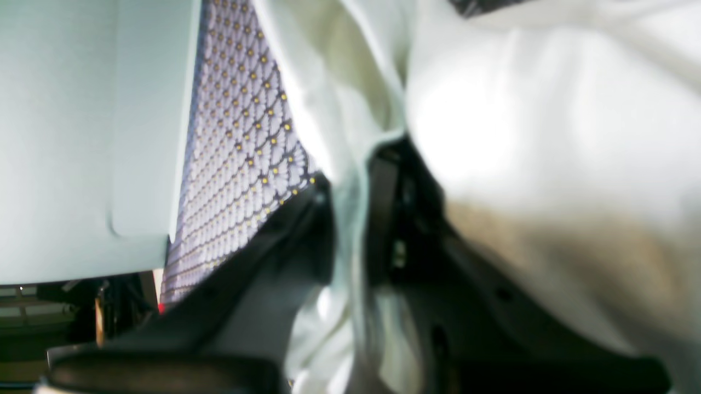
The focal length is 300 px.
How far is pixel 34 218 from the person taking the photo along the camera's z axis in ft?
1.918

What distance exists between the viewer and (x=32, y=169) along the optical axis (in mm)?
532

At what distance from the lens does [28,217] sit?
0.578m

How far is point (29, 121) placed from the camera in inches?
19.24

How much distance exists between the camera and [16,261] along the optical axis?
2.043 ft

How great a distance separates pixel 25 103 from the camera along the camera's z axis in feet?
1.548

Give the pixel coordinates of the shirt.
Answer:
(548,137)

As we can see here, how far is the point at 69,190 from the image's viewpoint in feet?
1.896

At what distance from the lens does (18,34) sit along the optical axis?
418 mm
